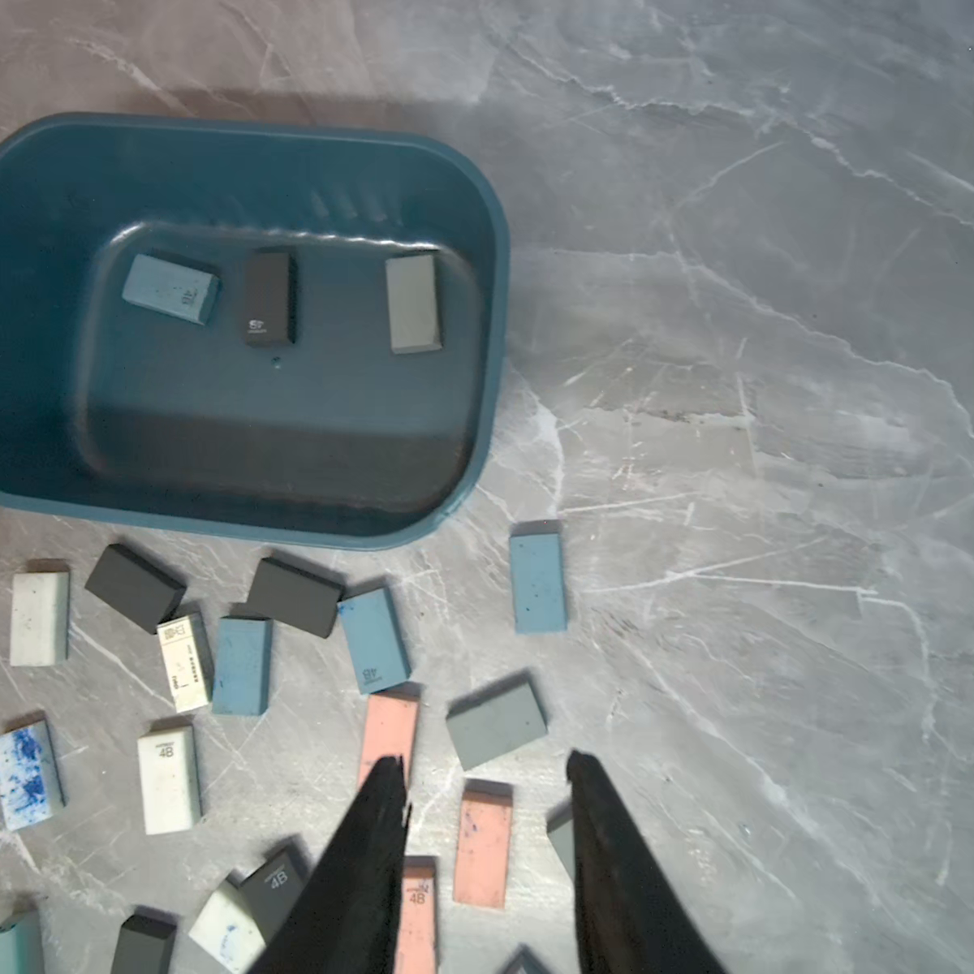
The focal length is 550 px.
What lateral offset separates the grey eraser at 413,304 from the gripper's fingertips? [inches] I'd say 1.6 inches left.
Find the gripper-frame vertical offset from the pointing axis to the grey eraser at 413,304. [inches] Move the gripper 1.4 inches up.
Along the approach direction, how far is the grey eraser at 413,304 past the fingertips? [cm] Estimated 22.3 centimetres.
